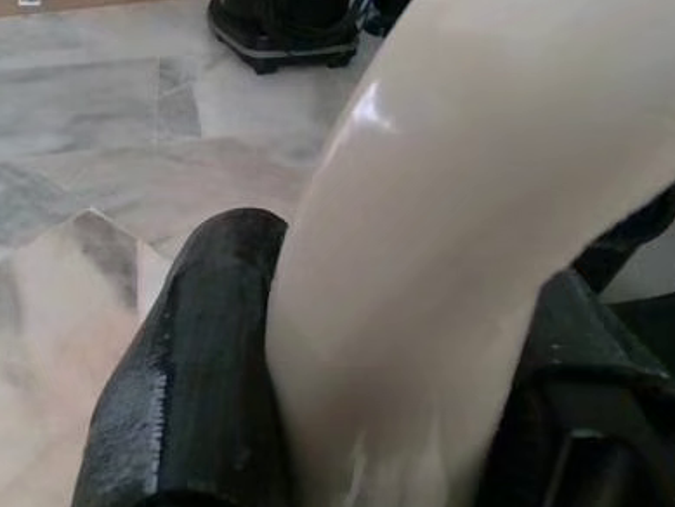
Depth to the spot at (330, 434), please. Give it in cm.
Depth: 6.6 centimeters.
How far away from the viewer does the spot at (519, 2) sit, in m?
It's about 0.076 meters away.
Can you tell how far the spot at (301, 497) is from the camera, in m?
About 0.071 meters.
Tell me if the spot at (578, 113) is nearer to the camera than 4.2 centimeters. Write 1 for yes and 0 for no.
0
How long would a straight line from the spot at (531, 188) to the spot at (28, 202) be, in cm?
Close to 119.6 centimeters.
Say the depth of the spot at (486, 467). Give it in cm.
Approximately 7.3 centimeters.
